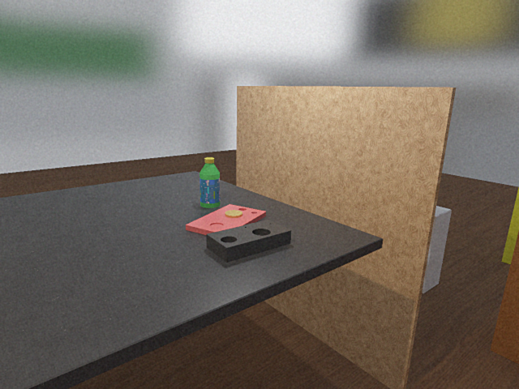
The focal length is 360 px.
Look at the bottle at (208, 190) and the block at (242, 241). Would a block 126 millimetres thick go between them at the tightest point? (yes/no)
Yes.
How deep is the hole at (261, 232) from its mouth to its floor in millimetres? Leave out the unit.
17
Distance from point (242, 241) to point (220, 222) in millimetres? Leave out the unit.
194
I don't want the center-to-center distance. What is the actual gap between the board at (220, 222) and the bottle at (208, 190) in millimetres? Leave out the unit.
44
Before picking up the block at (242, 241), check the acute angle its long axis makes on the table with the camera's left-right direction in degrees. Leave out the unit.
36
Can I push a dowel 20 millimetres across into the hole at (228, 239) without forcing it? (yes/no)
Yes.
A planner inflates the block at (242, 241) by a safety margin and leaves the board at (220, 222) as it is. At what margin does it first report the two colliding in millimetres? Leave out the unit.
13
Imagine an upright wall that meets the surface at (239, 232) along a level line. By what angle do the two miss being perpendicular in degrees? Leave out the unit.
0
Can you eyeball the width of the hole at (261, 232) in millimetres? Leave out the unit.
46
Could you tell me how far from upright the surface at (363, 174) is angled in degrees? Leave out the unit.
0
